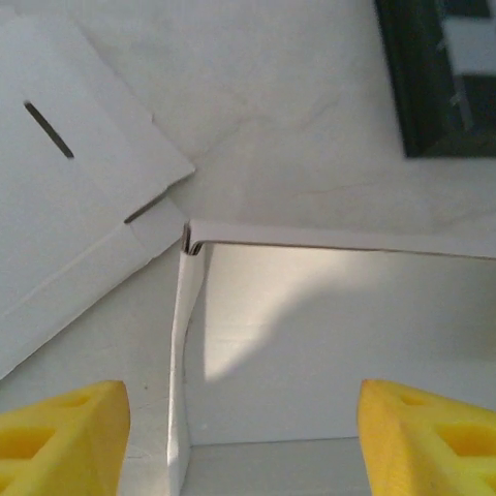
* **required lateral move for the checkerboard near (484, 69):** Right.
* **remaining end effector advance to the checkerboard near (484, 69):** 21 centimetres.
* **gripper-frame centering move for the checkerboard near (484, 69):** Right 16 centimetres, up 6 centimetres.
